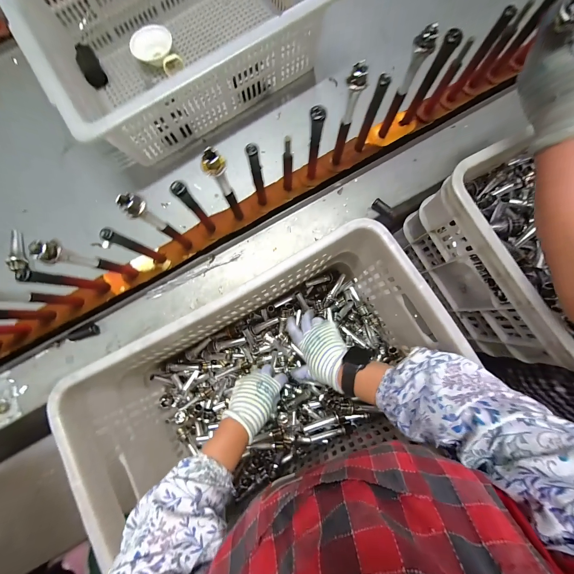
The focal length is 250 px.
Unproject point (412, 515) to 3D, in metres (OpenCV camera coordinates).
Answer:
(0.095, 0.173, 0.190)

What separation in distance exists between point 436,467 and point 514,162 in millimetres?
578

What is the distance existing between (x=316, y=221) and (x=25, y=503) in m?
1.223

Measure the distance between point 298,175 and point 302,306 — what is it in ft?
0.879

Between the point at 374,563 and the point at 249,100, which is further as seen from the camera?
the point at 249,100

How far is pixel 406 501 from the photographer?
0.200m

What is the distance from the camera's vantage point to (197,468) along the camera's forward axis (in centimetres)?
34.1

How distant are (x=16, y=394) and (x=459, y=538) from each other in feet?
2.195

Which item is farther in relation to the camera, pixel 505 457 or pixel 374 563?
pixel 505 457

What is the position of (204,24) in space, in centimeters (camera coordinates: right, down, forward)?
(-19.6, -62.0, 59.4)

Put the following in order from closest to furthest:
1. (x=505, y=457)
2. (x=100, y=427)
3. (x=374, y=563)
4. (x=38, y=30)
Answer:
(x=374, y=563) → (x=505, y=457) → (x=100, y=427) → (x=38, y=30)

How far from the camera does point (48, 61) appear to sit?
423 mm

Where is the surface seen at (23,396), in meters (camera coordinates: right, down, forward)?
(-0.477, 0.198, 0.456)

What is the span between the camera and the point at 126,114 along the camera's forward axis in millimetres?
385

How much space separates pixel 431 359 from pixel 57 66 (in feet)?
2.546

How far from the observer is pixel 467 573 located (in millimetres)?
155

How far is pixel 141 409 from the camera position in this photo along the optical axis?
48.3cm

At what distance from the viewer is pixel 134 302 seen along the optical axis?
0.461m

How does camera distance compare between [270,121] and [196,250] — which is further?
[270,121]

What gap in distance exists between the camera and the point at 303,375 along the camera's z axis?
0.491 meters

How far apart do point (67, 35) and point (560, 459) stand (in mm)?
1007

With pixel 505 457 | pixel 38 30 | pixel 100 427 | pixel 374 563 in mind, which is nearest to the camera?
pixel 374 563

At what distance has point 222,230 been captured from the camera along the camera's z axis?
46.2 cm
